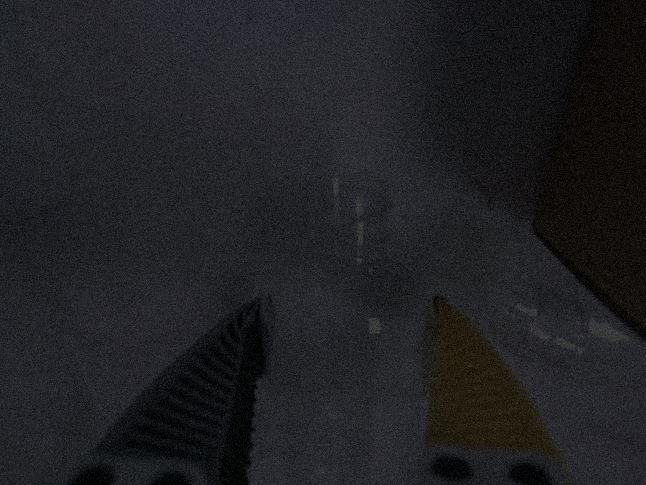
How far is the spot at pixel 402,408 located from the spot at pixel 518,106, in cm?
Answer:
My estimate is 9.7 cm.
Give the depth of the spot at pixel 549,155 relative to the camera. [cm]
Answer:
Somewhere near 11.6 cm.
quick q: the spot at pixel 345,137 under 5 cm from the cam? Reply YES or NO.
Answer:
NO
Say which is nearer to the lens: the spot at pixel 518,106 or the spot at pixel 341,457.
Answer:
The spot at pixel 518,106 is closest.
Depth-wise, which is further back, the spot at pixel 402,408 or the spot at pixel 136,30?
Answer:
I think the spot at pixel 402,408.
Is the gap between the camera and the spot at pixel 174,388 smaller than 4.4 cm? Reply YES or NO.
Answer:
NO
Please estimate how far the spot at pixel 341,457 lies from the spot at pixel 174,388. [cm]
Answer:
That's roughly 8.7 cm.
